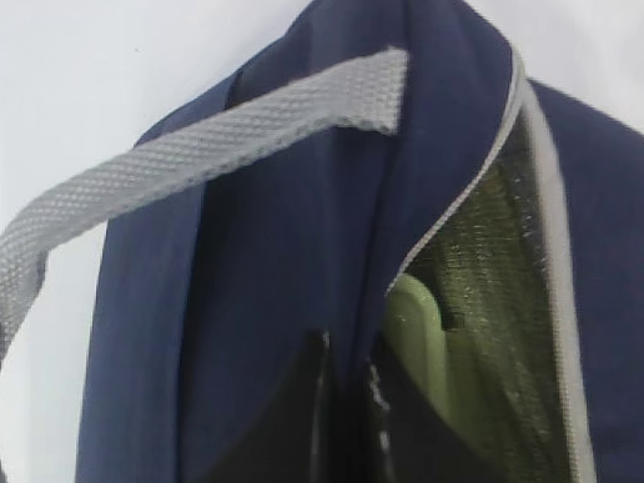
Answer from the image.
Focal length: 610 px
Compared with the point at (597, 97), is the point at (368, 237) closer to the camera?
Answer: Yes.
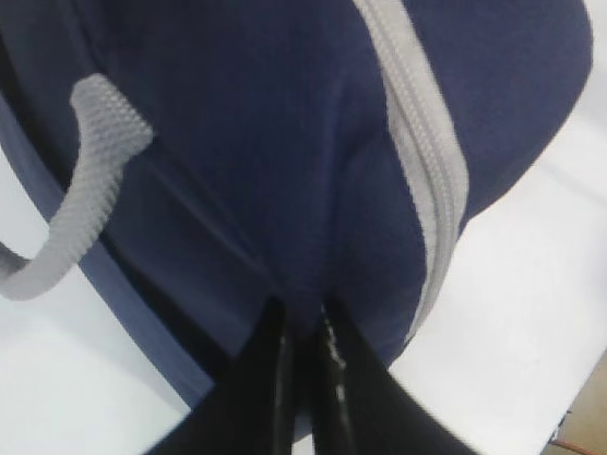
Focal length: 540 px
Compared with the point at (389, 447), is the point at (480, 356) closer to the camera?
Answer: No.
